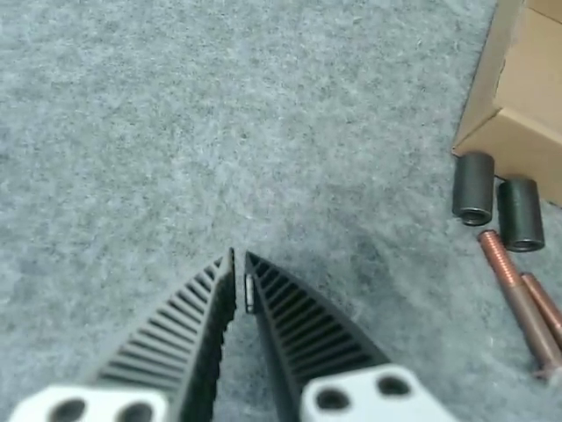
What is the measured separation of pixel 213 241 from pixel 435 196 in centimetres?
11.4

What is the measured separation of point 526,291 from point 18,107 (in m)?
0.26

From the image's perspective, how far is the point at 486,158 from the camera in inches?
7.87

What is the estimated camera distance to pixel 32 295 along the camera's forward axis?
0.16m

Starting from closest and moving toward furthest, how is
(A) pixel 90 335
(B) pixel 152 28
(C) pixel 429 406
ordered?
1. (C) pixel 429 406
2. (A) pixel 90 335
3. (B) pixel 152 28

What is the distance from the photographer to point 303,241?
186 millimetres

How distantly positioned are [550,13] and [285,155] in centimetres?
21.2

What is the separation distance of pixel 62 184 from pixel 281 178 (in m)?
0.10

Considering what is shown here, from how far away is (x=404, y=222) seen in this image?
196 mm

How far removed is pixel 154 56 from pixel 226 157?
73 millimetres

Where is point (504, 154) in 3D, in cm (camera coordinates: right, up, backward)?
(11.2, 3.0, -19.8)

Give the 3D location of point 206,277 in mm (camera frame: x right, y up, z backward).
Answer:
(-21, -19, -116)

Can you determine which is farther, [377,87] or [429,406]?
[377,87]

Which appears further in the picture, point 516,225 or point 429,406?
point 516,225

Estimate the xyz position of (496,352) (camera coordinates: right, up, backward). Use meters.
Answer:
(0.097, -0.062, -0.177)

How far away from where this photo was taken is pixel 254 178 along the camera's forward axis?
7.66 inches

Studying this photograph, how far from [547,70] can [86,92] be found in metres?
0.27

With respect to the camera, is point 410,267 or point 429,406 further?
point 410,267

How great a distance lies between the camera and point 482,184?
192mm

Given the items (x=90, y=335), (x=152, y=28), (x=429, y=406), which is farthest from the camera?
(x=152, y=28)

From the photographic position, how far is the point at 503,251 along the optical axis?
0.19 meters

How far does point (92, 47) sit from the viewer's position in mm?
215

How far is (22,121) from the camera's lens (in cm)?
19.3
